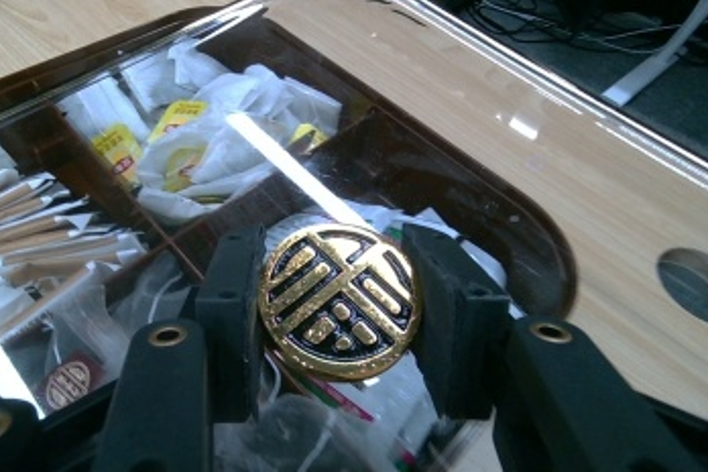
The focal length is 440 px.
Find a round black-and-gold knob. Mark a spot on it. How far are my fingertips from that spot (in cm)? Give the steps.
Where the fingertips would meet: pixel (331, 253), depth ~ 11.2 cm
Round black-and-gold knob: pixel (338, 300), depth ~ 8.8 cm
Forward = object depth - fingertip depth = 8.8 - 11.2 = -2.4 cm
Right of the fingertips ~ 0.0 cm
Down from the fingertips ~ 0.8 cm
Distance = sqrt(forward**2 + right**2 + down**2) = sqrt((-2.4)**2 + 0.0**2 + 0.8**2) = 2.5 cm
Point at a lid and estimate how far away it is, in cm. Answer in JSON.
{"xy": [497, 114], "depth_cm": 32.2}
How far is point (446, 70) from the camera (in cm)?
34.9
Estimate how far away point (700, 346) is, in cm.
22.6
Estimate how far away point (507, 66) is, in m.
0.356
